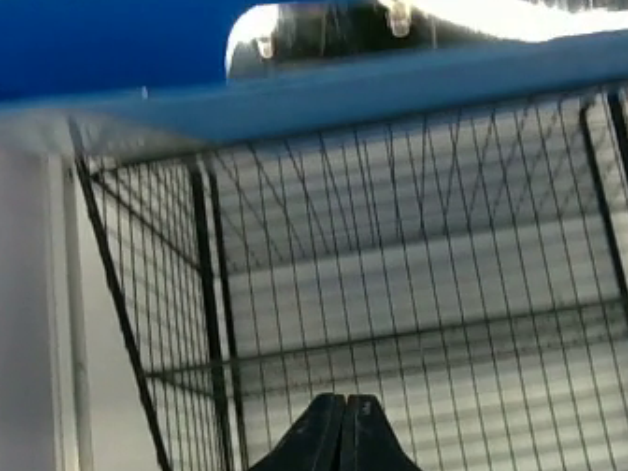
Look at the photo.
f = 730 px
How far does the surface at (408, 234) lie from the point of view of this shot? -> 45.6 cm
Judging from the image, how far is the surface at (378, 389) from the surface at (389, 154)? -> 14.6 cm
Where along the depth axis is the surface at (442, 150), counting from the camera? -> 47.1 cm
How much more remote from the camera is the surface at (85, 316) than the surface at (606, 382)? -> 8.0 cm
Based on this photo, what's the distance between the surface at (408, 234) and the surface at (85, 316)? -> 21.8 cm
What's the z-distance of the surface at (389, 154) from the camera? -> 46.2 cm
